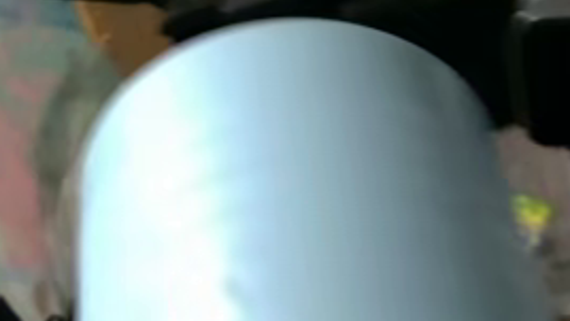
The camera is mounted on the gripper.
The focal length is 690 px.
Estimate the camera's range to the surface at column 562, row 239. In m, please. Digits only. 0.56
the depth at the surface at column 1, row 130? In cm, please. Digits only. 104
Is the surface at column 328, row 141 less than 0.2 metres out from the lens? yes
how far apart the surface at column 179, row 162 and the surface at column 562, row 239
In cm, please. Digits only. 53
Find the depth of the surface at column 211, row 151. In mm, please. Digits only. 96
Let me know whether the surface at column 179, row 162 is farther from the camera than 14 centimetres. no
